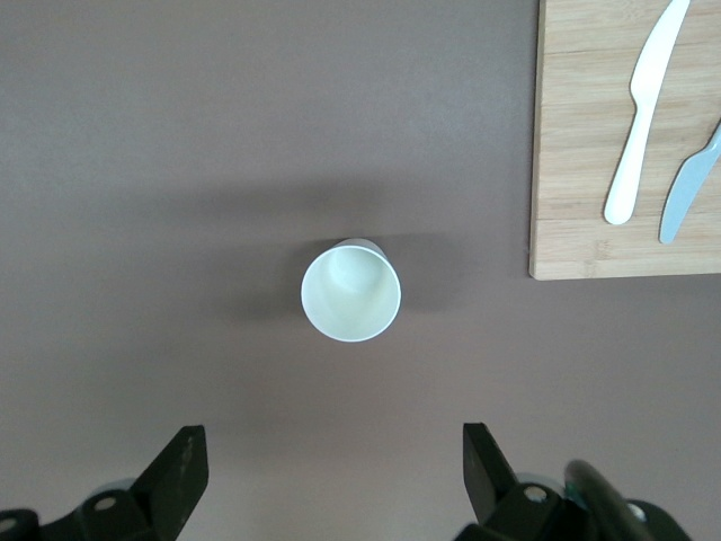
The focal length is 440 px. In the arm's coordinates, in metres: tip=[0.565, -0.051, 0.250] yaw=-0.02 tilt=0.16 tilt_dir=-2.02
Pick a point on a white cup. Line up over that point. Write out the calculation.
White cup: pixel (352, 284)
Spot straight below the gripper: (366, 266)
Error right in the image ≈ -0.015 m
Error up in the image ≈ -0.017 m
Image right, in the arm's axes = (cos(yaw), sin(yaw)) = (cos(-0.02), sin(-0.02)) = (1.000, -0.020)
Image up, in the arm's axes = (-sin(yaw), cos(yaw)) = (0.020, 1.000)
Move = error right × image right + error up × image up = -0.015 × (1.000, -0.020) + (-0.017) × (0.020, 1.000) = (-0.015, -0.017) m
Target = tip + move = (0.565, -0.051) + (-0.015, -0.017) = (0.550, -0.068) m
Length of the move = √((-0.015)² + (-0.017)²) = 0.023 m
Lined up before the move (within 0.02 m)? 0.023 ≥ 0.02, so no
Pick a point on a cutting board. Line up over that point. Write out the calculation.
Cutting board: pixel (592, 42)
Spot straight below the gripper: (366, 266)
Error right in the image ≈ 0.176 m
Error up in the image ≈ 0.185 m
Image right, in the arm's axes = (cos(yaw), sin(yaw)) = (cos(-0.02), sin(-0.02)) = (1.000, -0.020)
Image up, in the arm's axes = (-sin(yaw), cos(yaw)) = (0.020, 1.000)
Move = error right × image right + error up × image up = 0.176 × (1.000, -0.020) + 0.185 × (0.020, 1.000) = (0.180, 0.181) m
Target = tip + move = (0.565, -0.051) + (0.180, 0.181) = (0.745, 0.130) m
Length of the move = √(0.180² + 0.181²) = 0.255 m
Lined up before the move (within 0.02 m)? 0.255 ≥ 0.02, so no
